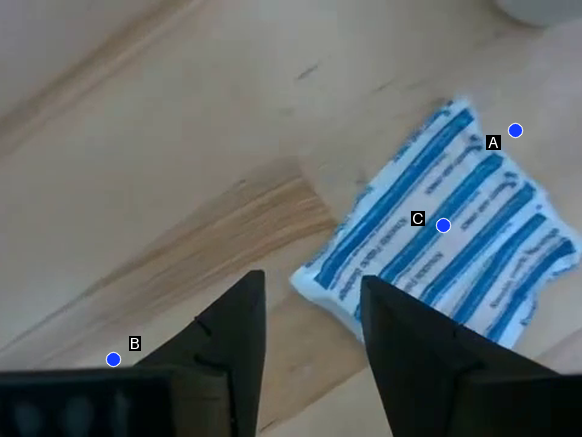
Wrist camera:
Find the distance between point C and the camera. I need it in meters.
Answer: ~0.141 meters
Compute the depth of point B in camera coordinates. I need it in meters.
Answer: ~0.138 meters
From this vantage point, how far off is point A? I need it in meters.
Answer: ~0.142 meters
